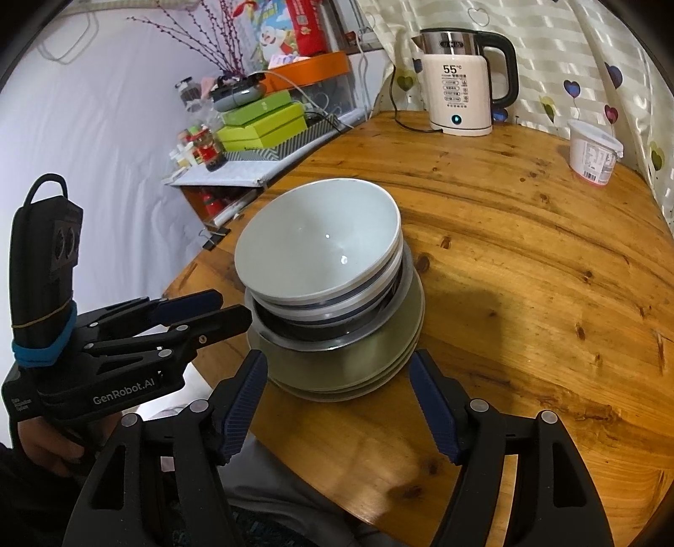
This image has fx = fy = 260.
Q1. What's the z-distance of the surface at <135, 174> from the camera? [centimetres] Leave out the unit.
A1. 75.8

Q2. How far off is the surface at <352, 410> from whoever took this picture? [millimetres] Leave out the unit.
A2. 180

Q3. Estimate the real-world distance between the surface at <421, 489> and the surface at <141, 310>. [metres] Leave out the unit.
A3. 0.234

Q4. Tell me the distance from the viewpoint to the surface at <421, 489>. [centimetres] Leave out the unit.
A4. 12.8

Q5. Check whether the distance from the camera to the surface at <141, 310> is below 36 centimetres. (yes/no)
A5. Yes

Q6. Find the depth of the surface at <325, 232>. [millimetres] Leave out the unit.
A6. 208

